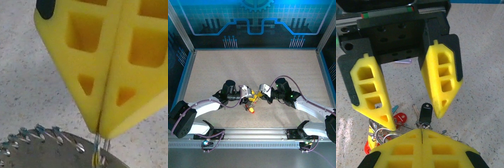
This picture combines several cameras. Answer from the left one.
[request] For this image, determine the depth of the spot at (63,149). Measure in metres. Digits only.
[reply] 0.106
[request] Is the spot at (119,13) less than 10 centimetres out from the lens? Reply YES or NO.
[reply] YES
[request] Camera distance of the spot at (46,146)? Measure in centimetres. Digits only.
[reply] 10.9
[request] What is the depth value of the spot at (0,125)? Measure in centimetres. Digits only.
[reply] 28.8
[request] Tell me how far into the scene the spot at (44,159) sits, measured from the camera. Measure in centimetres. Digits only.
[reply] 11.2
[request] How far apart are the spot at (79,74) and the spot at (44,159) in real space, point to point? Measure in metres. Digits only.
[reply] 0.049
